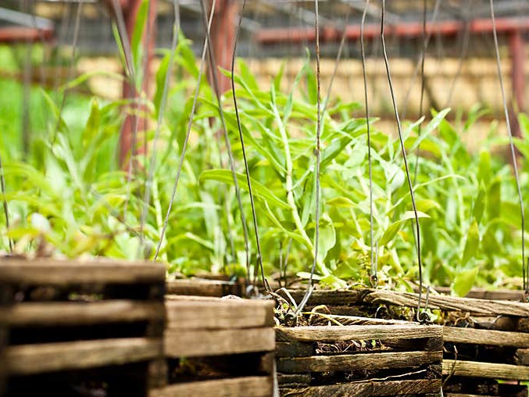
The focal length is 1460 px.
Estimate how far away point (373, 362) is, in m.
1.523
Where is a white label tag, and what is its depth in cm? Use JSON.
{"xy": [276, 391], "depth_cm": 143.8}
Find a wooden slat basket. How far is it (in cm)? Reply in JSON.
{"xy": [466, 343], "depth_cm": 170.6}
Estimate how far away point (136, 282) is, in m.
1.233
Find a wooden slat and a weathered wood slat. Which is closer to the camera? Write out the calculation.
Wooden slat: pixel (454, 303), depth: about 168.0 cm
Weathered wood slat: pixel (357, 333), depth: about 151.2 cm
Compare the depths: 151.2 < 168.0
Answer: weathered wood slat
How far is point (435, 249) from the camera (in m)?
2.111
